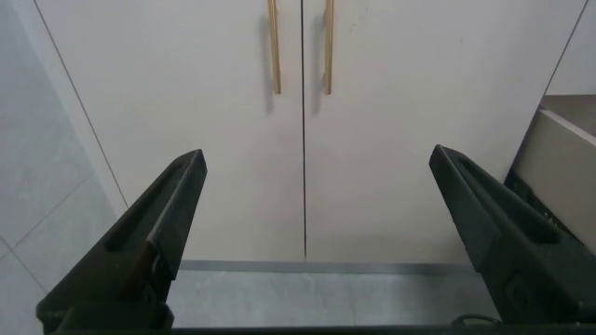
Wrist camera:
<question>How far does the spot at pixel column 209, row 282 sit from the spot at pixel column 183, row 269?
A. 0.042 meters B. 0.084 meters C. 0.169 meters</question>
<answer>B</answer>
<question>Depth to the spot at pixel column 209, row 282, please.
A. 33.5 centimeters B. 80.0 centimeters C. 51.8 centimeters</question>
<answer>B</answer>
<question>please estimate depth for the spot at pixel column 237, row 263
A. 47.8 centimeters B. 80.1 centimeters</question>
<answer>B</answer>
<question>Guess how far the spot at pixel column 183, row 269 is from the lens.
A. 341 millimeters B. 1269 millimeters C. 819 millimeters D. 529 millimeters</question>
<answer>C</answer>
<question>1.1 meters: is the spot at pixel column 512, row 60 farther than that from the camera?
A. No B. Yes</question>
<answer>A</answer>
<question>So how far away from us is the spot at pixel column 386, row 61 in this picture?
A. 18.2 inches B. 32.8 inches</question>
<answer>A</answer>
